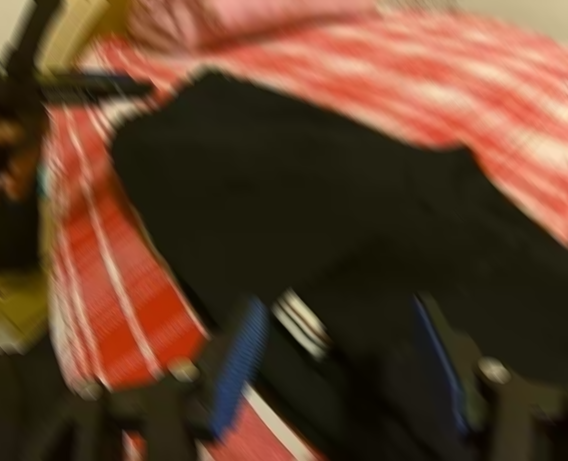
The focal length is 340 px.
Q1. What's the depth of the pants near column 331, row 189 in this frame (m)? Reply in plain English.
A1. The camera is 0.233 m from the pants near column 331, row 189.

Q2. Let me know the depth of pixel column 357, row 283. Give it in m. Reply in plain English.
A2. Maybe 0.176 m.

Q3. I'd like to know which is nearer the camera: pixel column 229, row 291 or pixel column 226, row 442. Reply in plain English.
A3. Pretty sure it's pixel column 226, row 442.

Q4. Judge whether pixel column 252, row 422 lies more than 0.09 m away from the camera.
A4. yes

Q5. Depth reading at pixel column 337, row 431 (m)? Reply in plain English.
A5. Roughly 0.129 m from the viewpoint.

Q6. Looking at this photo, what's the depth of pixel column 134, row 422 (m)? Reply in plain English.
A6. 0.069 m, roughly.

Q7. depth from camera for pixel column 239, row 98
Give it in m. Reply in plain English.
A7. 0.324 m or so.

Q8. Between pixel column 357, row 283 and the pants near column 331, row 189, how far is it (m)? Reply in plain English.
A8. The distance is about 0.081 m.

